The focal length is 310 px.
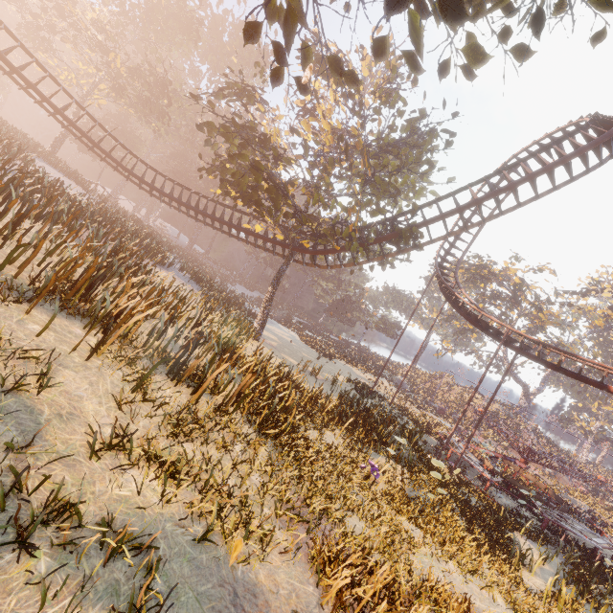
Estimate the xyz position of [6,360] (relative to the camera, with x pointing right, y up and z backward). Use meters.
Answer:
(-4.05, -0.73, -4.14)

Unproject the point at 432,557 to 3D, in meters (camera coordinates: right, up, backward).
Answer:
(3.26, -6.50, -7.92)

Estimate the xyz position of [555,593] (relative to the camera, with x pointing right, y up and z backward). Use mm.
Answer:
(9275, -10705, -11438)

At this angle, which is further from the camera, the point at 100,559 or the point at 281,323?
the point at 281,323

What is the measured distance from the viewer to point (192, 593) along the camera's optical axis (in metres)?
2.99

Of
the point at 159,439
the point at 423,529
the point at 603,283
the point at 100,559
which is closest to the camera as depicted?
the point at 100,559

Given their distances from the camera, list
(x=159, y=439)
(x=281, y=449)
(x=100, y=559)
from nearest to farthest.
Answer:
(x=100, y=559)
(x=159, y=439)
(x=281, y=449)

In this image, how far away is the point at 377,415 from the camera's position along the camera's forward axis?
20000 millimetres

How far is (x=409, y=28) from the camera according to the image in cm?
364

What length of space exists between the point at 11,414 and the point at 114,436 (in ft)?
3.88

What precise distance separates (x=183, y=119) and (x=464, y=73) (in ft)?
157

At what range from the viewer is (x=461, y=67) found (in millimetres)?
5234

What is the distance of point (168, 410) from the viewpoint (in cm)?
582

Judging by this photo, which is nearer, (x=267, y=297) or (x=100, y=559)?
(x=100, y=559)

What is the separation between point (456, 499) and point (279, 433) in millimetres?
9645

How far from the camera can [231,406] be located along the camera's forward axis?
7.24m

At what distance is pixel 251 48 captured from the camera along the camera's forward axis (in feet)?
174

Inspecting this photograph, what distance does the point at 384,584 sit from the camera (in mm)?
4820

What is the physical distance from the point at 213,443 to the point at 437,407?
49659 millimetres

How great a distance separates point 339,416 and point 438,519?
6.28 m

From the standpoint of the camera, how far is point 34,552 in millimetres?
2436

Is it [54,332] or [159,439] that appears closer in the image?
[159,439]

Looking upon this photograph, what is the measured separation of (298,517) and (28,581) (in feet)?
13.1
